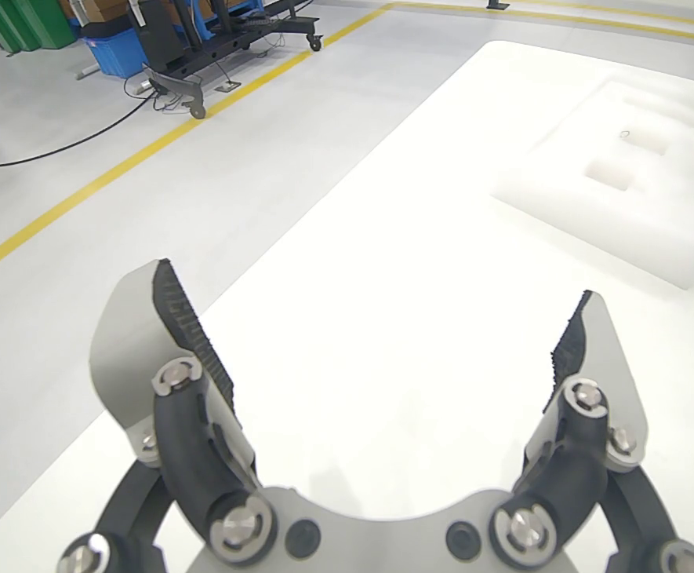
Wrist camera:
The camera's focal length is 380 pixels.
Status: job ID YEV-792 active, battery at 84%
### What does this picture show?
An open two-fingered robot gripper is held over a white surface with a white block-like piece with recesses on it, beside a grey floor marked with yellow lines.

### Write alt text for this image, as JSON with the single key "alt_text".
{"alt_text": "Open robot gripper above a white tabletop, with a recessed white piece at the right and a grey floor with yellow lines beyond"}

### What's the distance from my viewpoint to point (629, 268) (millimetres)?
304 millimeters or so.

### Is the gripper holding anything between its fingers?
No, it's empty.

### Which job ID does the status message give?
The job ID is YEV-792.

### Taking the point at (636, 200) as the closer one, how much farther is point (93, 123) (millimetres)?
Just about 1807 millimeters.

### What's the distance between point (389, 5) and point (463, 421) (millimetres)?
approx 3485 millimeters

